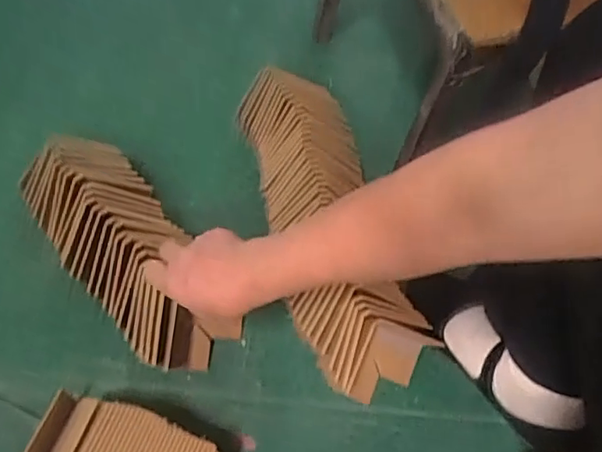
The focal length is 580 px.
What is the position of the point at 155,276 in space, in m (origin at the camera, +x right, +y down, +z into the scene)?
(-0.133, 0.046, 0.528)

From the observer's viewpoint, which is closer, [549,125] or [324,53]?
[549,125]

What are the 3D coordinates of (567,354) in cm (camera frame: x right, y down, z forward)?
(23.8, 11.5, 51.5)

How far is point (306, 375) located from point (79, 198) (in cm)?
31.1

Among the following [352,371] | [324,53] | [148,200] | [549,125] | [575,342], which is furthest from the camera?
[324,53]

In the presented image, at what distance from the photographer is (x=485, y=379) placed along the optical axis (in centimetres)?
57.4

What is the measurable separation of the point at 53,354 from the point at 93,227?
0.148 m

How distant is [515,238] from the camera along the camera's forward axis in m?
0.339

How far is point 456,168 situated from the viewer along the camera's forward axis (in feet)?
1.133

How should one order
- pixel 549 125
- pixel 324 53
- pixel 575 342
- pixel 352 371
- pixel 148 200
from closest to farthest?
pixel 549 125 → pixel 575 342 → pixel 352 371 → pixel 148 200 → pixel 324 53

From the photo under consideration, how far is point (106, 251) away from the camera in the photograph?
1.982 ft

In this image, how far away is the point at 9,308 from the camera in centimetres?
64.9

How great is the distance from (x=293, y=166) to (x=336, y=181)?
0.052 meters

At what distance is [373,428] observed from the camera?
0.604 m

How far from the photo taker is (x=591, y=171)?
0.293m

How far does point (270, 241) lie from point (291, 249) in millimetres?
49

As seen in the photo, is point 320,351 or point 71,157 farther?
point 71,157

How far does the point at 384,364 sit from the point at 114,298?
29.2 cm

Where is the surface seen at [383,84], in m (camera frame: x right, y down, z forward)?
(0.118, -0.203, 0.828)

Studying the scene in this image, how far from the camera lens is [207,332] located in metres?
0.623

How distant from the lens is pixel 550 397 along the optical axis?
1.697 feet

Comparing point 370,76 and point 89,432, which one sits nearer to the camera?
point 89,432

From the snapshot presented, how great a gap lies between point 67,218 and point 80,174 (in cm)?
5.4
